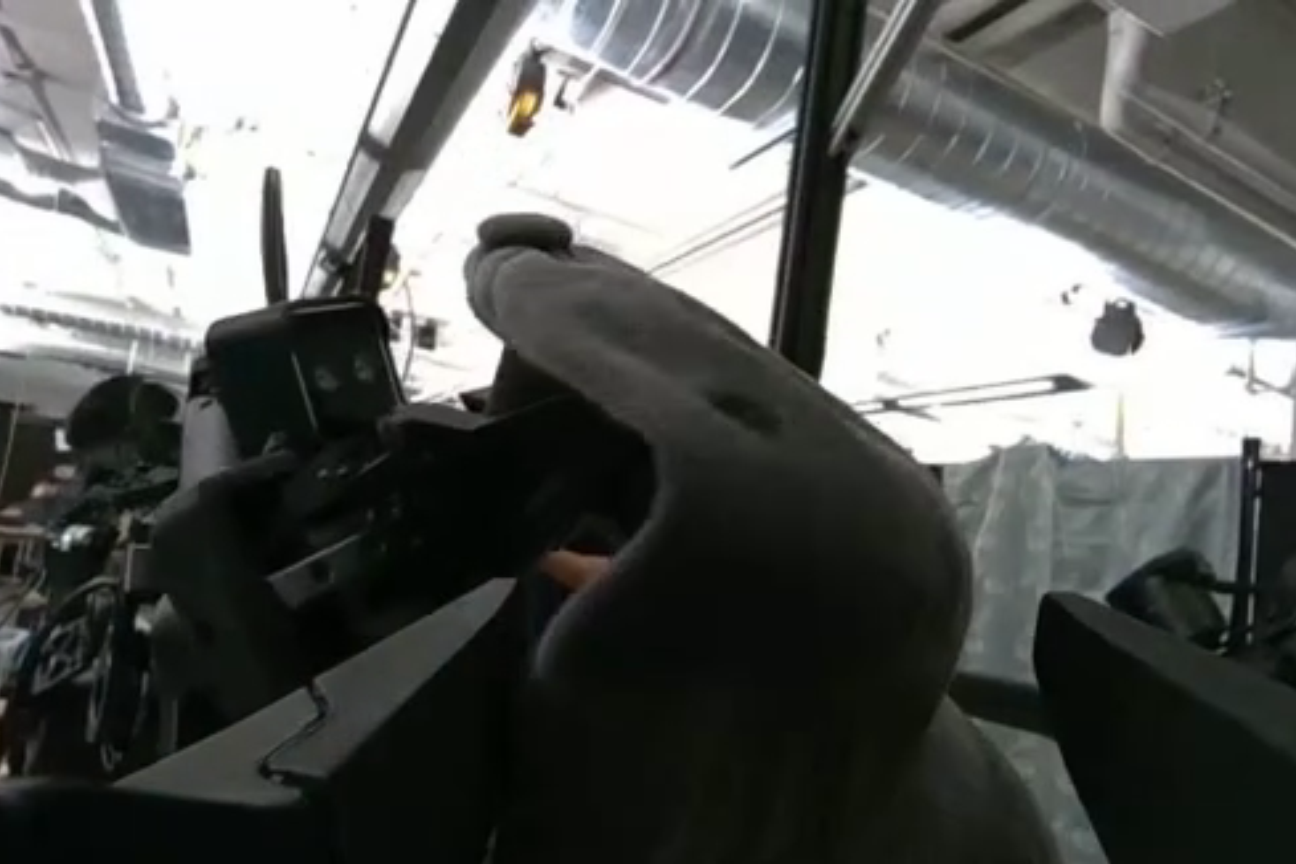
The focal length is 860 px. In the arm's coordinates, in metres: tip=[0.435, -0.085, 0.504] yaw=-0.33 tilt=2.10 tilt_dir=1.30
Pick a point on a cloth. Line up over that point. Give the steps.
Cloth: pixel (756, 767)
Going straight down, the gripper lands at: (814, 634)
Gap right in the picture ≈ -0.006 m
Gap up in the picture ≈ 0.001 m
Picture right, in the arm's axes = (cos(yaw), sin(yaw)) = (cos(-0.33), sin(-0.33)) = (0.946, -0.324)
Picture up, in the arm's axes = (-sin(yaw), cos(yaw)) = (0.324, 0.946)
Move = gap right · picture right + gap up · picture up = -0.006 · (0.946, -0.324) + 0.001 · (0.324, 0.946) = (-0.005, 0.003) m
New position = tip + move = (0.435, -0.085) + (-0.005, 0.003) = (0.430, -0.082) m
Length of the move = √((-0.005)² + 0.003²) = 0.006 m
Lined up to begin with (within 0.02 m)? 0.006 < 0.02, so yes
